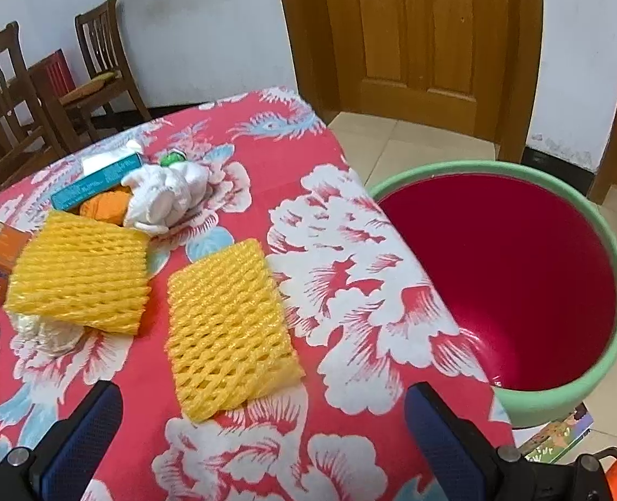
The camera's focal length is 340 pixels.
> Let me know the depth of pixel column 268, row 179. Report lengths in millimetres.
about 257 millimetres
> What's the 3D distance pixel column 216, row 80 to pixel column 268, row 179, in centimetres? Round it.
about 157 centimetres
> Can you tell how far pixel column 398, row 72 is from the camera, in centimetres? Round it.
about 134 centimetres
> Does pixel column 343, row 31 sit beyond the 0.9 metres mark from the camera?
yes
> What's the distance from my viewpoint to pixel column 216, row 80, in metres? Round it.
about 1.52 metres
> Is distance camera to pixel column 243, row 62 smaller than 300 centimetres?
yes
